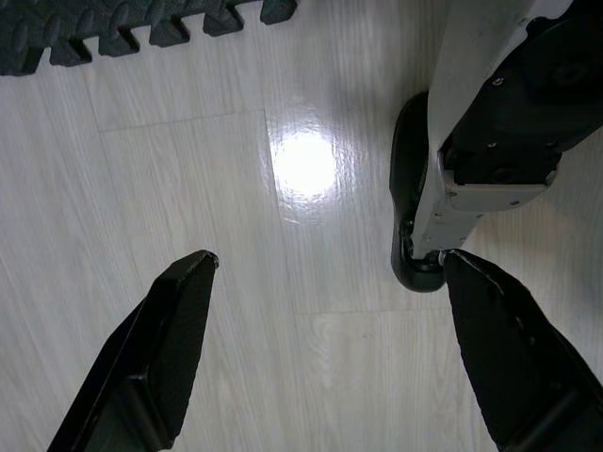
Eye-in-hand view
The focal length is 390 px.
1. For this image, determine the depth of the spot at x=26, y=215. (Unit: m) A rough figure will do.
0.53 m from the camera.
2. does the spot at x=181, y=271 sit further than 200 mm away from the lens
no
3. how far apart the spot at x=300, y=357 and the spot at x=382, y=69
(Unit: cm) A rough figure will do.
Roughly 39 cm.
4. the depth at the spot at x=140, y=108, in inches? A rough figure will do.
Its depth is about 18 in.
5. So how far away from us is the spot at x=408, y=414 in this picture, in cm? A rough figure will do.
About 55 cm.
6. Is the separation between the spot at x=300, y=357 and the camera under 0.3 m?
no
